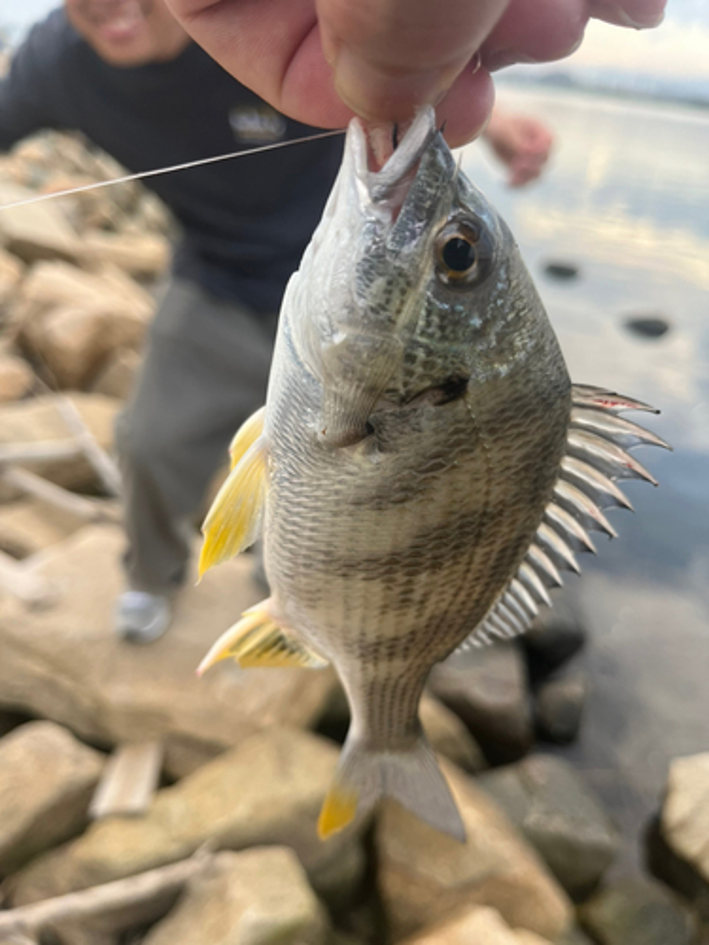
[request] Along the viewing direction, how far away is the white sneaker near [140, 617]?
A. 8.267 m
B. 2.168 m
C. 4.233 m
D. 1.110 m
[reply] B
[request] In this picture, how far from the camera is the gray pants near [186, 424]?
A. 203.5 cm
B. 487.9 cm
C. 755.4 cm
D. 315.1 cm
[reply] A
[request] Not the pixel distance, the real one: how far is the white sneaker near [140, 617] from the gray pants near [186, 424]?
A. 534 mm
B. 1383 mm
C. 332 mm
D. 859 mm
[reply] A
